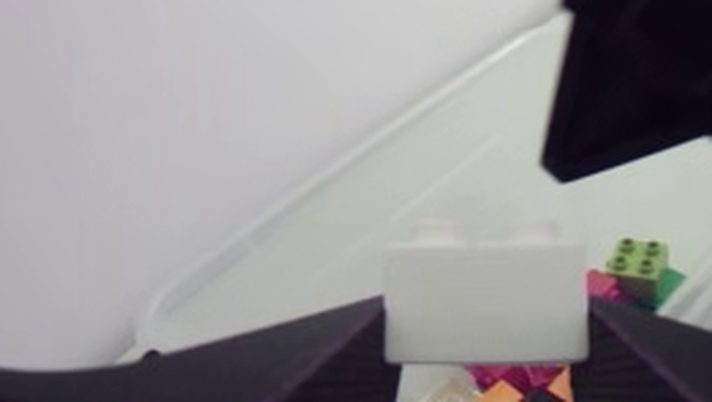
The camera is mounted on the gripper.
**Question:** How far is it from the point at <460, 308> over to the white brick @ <485, 291> (inches)? Answer in JSON.
**Answer:** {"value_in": 0.2}

**Question:** Please compute the straight-line distance between the point at <357, 126> and the point at <707, 381>. Answer in inches. Answer in JSON.
**Answer:** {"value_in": 23.9}

**Question:** Determine whether the point at <707, 381> or the white brick @ <485, 291> is closer to the camera. Answer in JSON.
**Answer:** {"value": "point at <707, 381>"}

